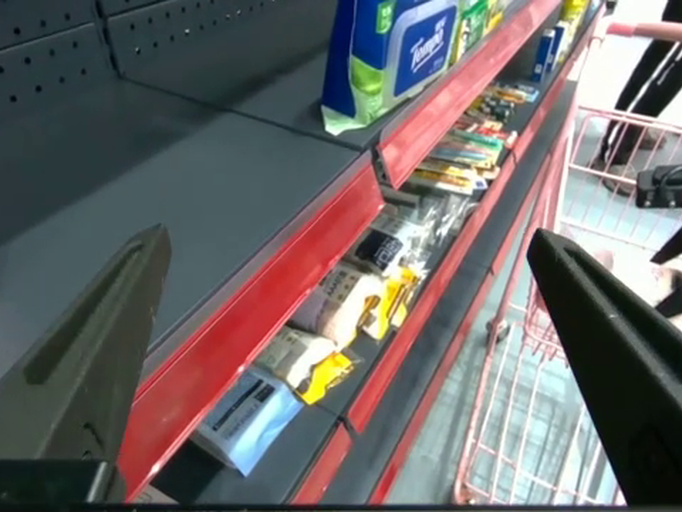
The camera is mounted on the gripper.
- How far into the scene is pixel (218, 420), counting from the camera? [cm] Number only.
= 60.4
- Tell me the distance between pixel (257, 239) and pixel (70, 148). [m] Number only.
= 0.211
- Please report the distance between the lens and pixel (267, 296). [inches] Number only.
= 11.1
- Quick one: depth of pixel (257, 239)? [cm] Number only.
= 28.8
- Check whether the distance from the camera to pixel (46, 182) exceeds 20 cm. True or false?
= true
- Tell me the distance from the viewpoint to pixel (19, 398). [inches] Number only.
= 2.9
